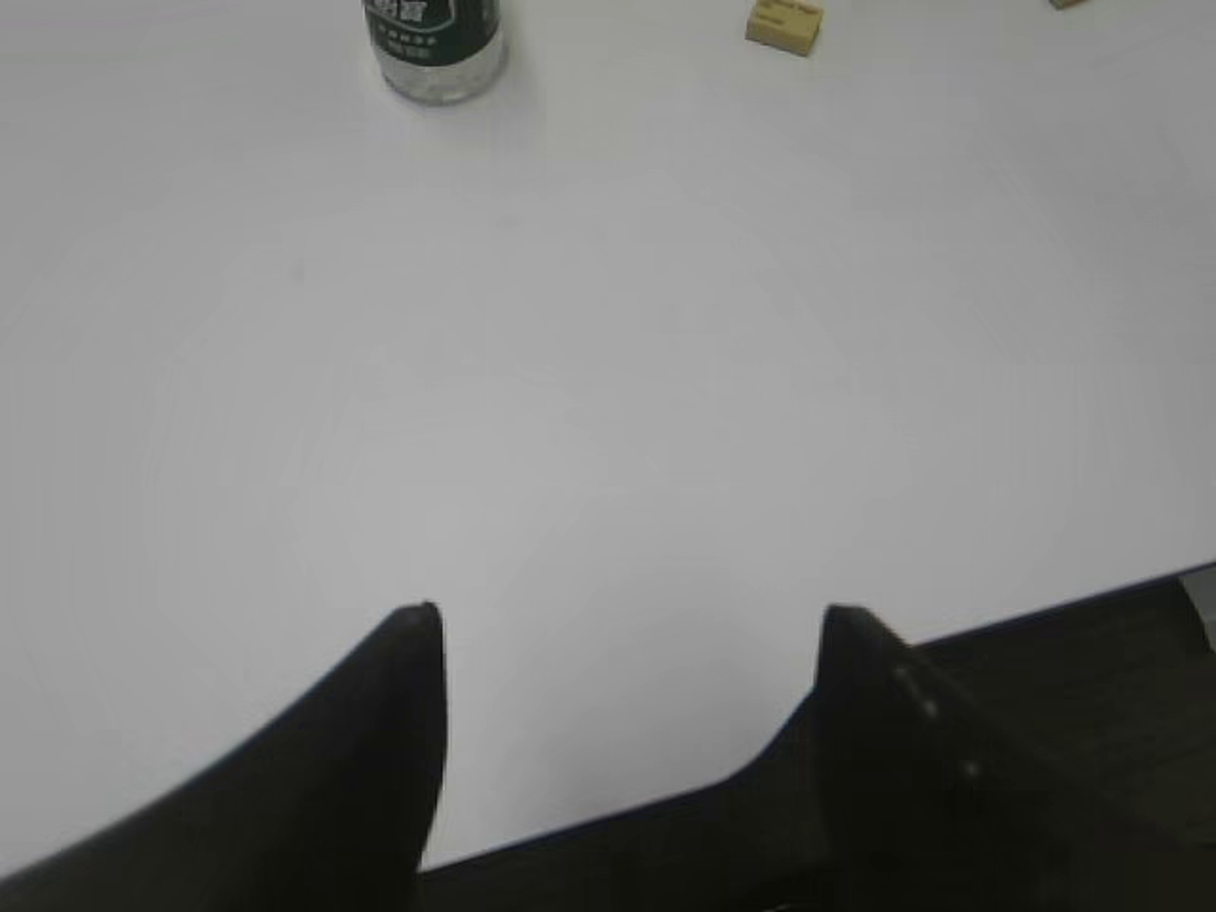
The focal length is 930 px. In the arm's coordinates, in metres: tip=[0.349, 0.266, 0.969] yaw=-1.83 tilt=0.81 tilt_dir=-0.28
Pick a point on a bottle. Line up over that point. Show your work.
Bottle: pixel (441, 48)
Where the gripper would land: (598, 800)
Error right in the picture: about -0.071 m
Error up in the picture: about 0.292 m
Picture right, in the arm's axes = (cos(yaw), sin(yaw)) = (cos(-1.83), sin(-1.83)) = (-0.256, -0.967)
Picture up, in the arm's axes = (-sin(yaw), cos(yaw)) = (0.967, -0.256)
Move = error right * picture right + error up * picture up = -0.071 * (-0.256, -0.967) + 0.292 * (0.967, -0.256) = (0.301, -0.006) m
Target = tip + move = (0.349, 0.266) + (0.301, -0.006) = (0.650, 0.260) m
Distance to move = sqrt(0.301^2 + (-0.006)^2) = 0.301 m
Lined up already (within 0.02 m)? 0.301 >= 0.02, so no
